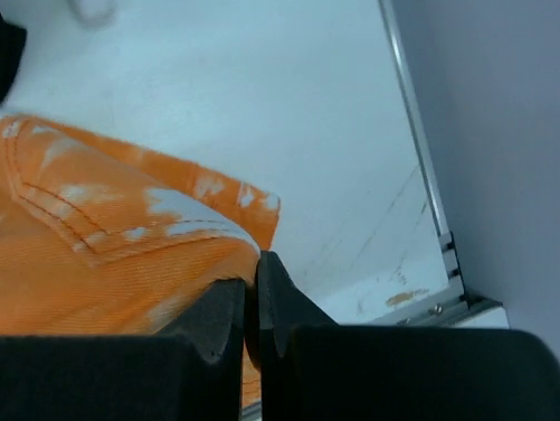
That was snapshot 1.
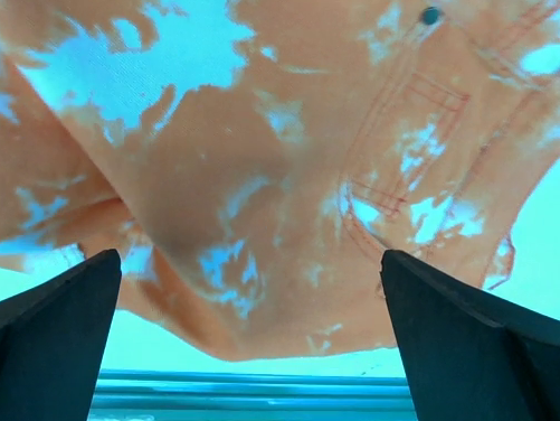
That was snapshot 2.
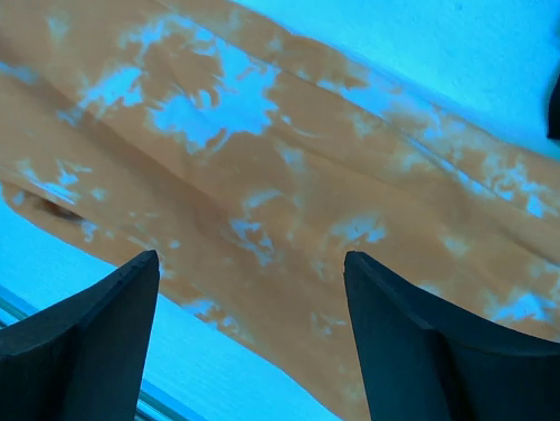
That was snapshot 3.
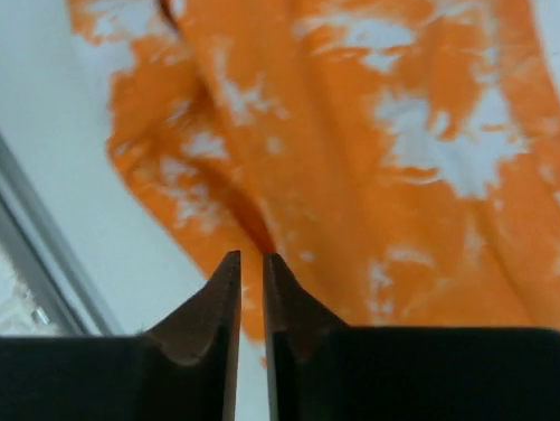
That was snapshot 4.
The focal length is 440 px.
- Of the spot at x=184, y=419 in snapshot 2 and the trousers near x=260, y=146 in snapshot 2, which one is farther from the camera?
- The spot at x=184, y=419 in snapshot 2
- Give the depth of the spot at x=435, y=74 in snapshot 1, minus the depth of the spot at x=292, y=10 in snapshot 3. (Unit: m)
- 0.170 meters
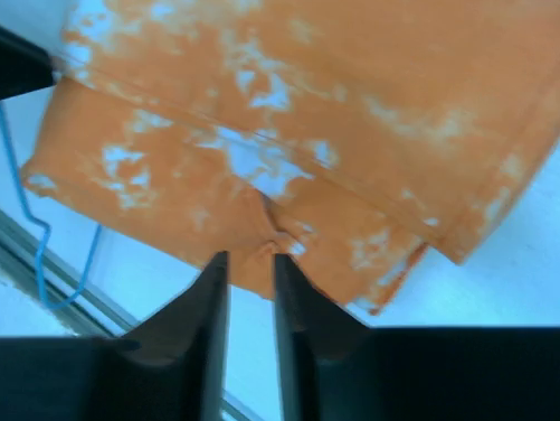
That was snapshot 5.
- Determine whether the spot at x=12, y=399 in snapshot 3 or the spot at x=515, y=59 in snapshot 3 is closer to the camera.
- The spot at x=12, y=399 in snapshot 3
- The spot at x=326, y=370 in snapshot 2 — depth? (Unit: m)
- 0.297 meters
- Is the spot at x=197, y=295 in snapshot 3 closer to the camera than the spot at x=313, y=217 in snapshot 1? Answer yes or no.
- Yes
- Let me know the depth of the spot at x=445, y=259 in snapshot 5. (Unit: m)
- 0.278 meters
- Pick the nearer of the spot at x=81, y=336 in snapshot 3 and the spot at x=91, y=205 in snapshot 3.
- The spot at x=81, y=336 in snapshot 3
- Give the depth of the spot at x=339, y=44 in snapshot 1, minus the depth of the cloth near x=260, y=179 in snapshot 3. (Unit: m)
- 0.134 meters
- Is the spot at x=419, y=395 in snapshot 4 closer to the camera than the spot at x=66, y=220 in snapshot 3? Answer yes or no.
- Yes
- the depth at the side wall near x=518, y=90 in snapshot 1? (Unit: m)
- 0.364 meters
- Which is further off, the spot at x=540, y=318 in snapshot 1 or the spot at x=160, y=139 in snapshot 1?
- The spot at x=540, y=318 in snapshot 1
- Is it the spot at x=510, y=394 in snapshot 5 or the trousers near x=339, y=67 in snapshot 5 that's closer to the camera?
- The spot at x=510, y=394 in snapshot 5
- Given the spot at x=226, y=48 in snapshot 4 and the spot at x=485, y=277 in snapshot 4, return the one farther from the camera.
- The spot at x=485, y=277 in snapshot 4
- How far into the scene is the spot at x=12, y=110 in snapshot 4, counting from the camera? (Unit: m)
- 0.265 meters
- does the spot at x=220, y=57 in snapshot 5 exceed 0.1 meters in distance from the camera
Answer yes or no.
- Yes
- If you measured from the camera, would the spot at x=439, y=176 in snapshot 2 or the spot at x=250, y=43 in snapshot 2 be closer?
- The spot at x=250, y=43 in snapshot 2
